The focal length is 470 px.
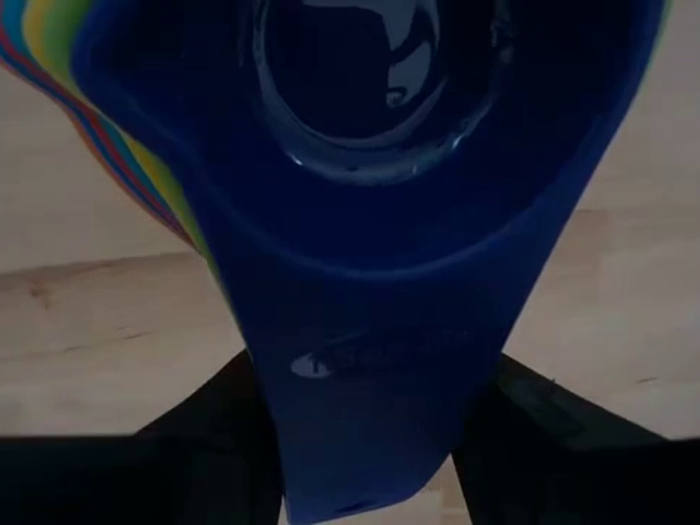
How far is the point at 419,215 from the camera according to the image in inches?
2.68

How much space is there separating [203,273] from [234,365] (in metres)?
0.09

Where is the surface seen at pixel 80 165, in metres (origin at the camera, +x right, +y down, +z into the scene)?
(-0.085, -0.031, 0.144)

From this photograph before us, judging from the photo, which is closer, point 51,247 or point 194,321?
point 51,247

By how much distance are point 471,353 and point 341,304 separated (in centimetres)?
2.3

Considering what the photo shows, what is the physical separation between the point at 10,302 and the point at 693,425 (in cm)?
31.7

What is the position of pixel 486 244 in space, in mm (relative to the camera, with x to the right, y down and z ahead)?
(18, -2, 65)

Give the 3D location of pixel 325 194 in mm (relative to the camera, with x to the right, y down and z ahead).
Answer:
(-4, -10, 67)

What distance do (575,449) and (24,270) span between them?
6.66 inches

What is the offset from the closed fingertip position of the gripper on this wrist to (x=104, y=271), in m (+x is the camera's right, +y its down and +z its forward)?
(-0.090, -0.017, 0.049)

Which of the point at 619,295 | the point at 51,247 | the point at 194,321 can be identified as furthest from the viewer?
the point at 619,295

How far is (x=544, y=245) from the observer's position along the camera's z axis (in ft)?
0.22

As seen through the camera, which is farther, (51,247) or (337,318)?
(51,247)

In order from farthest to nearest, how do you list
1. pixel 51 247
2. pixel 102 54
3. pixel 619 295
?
pixel 619 295
pixel 51 247
pixel 102 54

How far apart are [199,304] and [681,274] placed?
0.20 m

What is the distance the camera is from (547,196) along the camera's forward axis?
64 millimetres

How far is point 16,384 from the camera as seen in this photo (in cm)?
17.0

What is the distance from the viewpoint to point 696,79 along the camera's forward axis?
17.1cm

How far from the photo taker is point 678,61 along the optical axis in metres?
0.17

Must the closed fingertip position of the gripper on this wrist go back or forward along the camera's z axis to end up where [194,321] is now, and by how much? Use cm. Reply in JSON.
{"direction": "forward", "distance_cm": 6.4}

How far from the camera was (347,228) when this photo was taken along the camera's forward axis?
0.07 meters

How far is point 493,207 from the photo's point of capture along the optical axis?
6.6 centimetres

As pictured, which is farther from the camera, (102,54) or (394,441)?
(394,441)

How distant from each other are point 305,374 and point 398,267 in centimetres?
2.1

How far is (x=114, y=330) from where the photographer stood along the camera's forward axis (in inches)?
6.65

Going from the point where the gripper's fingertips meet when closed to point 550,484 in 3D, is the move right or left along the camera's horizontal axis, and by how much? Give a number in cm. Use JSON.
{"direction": "right", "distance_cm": 2.1}

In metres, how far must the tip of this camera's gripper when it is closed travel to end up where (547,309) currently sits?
0.12
